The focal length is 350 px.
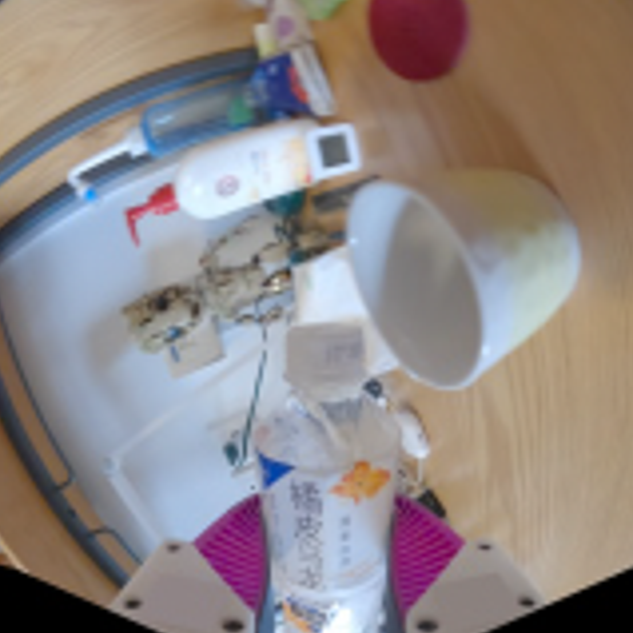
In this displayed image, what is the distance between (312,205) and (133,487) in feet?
1.70

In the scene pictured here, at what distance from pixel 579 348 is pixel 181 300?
34.9 cm

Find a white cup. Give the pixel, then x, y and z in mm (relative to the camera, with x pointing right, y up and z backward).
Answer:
(475, 276), at (48, 13, -97)

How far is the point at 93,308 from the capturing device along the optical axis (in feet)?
1.48

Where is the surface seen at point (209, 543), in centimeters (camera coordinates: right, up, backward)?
(-3.5, -7.2, -9.0)

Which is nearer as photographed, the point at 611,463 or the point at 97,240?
the point at 611,463

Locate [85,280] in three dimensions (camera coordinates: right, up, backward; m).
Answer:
(-0.353, 0.064, -0.445)

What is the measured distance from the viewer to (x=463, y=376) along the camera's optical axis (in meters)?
0.12

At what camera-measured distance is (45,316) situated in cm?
42.3

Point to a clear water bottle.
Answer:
[324, 507]

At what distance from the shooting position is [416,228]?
15.7 centimetres

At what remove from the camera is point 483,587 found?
6.1 cm

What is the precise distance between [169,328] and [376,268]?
259 mm

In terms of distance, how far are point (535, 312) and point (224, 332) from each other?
44.5 cm

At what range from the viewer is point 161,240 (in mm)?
481

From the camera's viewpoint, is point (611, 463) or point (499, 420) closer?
point (611, 463)

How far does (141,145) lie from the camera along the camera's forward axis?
1.016 ft

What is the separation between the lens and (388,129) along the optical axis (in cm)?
22.0

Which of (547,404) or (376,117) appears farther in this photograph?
(376,117)
